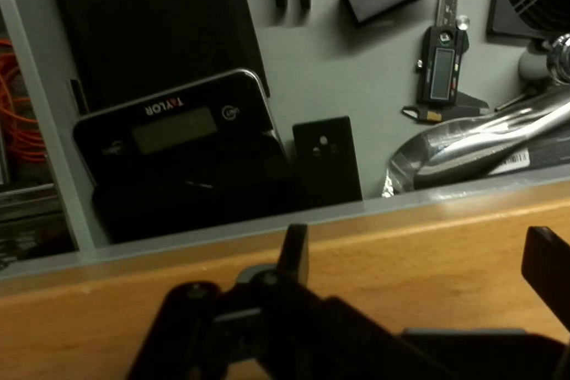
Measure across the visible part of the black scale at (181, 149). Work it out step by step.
Physical span ≈ 14.7 cm
Opposite edges: (94, 191), (274, 136)
Span in the image = √((274 - 94)² + (191 - 136)²) = 188 px
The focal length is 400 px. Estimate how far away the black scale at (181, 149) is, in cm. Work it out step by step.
Depth = focal length · physical span / span in the image = 400 · 14.7 / 188 = 31.3 cm
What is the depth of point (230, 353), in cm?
11.3
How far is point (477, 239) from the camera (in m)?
0.217
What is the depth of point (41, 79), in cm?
28.9
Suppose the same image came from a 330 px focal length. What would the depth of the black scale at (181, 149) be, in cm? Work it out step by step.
Depth = focal length · physical span / span in the image = 330 · 14.7 / 188 = 25.8 cm
